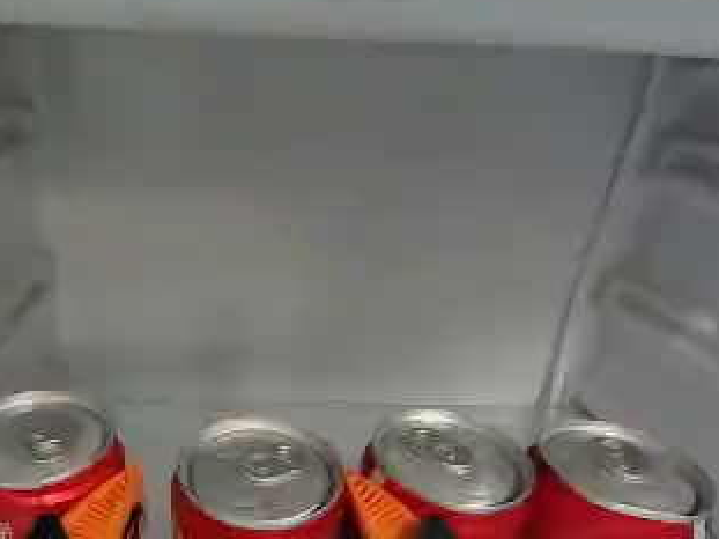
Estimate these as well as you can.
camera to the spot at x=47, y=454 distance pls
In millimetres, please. Maybe 152 millimeters.
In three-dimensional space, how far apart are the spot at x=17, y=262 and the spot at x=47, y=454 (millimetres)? Straight line: 168 millimeters.
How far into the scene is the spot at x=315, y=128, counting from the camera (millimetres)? Maybe 361 millimeters.
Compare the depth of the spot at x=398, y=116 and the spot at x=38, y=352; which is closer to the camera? The spot at x=38, y=352 is closer to the camera.
